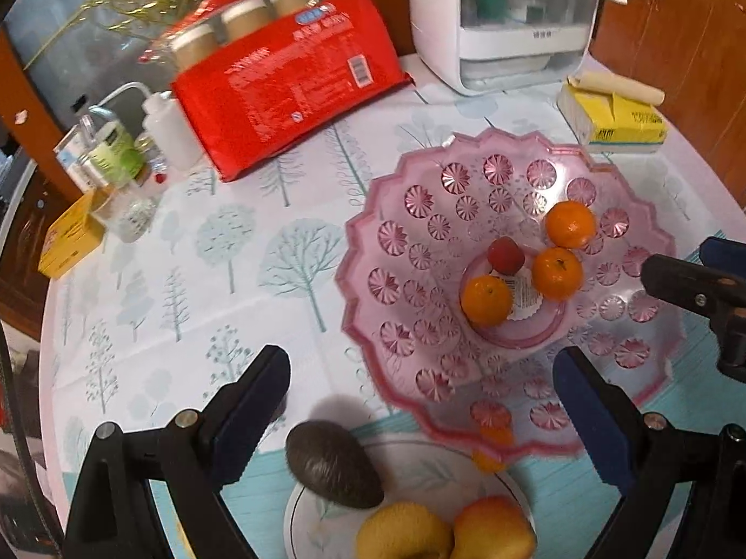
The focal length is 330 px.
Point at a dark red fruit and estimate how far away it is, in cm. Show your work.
Location: (505, 255)
Endpoints: (492, 243), (518, 270)
Size in the image = sqrt((518 - 492)**2 + (270 - 243)**2) = 37 px
Actual size ~ 3.3 cm
Distance = focal length * actual size / size in the image = 330 * 3.3 / 37 = 29.4 cm
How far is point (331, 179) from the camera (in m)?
0.367
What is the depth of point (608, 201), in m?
0.273
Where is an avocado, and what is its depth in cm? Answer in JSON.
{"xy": [327, 460], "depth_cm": 18.5}
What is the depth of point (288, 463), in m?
0.188
